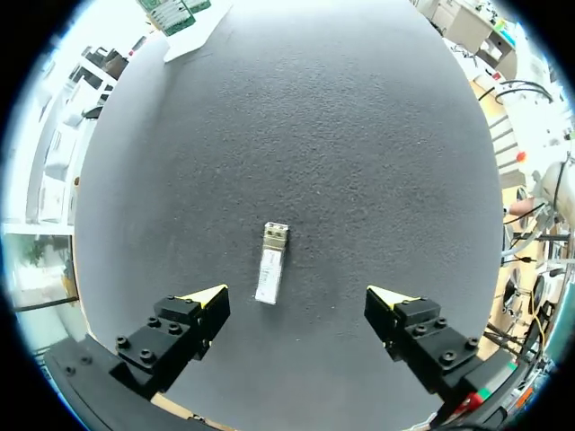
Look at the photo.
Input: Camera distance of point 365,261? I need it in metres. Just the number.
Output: 0.120
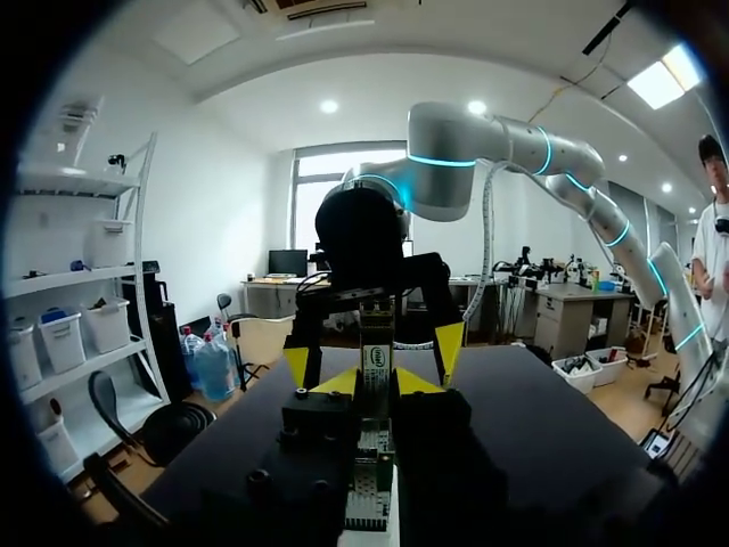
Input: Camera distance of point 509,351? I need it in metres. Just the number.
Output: 0.585
